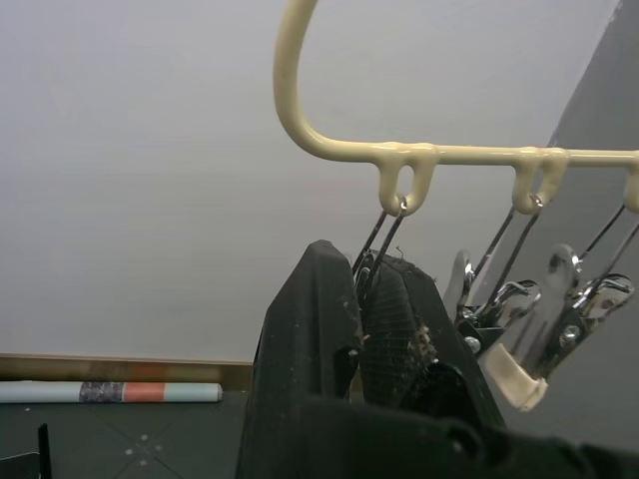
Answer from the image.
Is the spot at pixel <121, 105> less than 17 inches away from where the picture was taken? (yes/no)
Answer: No.
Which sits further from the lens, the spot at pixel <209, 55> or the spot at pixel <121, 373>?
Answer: spot at pixel <121, 373>
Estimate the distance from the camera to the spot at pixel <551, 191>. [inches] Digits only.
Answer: 5.5
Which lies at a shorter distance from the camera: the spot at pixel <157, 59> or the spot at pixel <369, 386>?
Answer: spot at pixel <369, 386>
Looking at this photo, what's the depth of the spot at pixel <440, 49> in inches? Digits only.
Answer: 26.1
